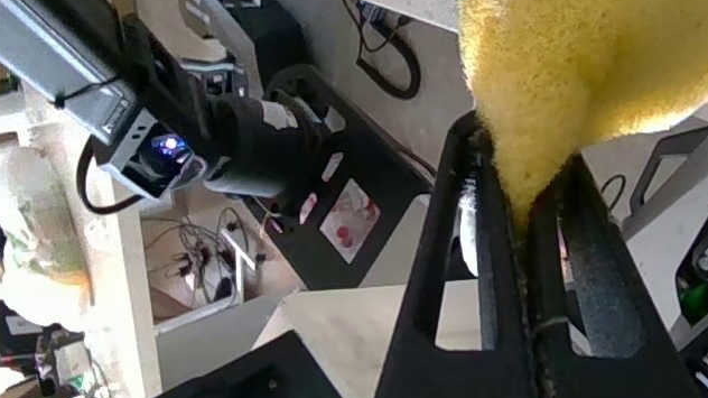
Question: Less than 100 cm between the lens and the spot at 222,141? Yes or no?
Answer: yes

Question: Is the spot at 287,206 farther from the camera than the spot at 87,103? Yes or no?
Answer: yes

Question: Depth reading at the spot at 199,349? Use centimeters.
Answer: approximately 199.7 cm

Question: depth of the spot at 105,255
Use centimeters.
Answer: approximately 148.4 cm

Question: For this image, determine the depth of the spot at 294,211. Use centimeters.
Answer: approximately 68.0 cm

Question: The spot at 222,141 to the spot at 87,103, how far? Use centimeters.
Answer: approximately 11.7 cm

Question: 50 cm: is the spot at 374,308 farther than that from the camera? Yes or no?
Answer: no

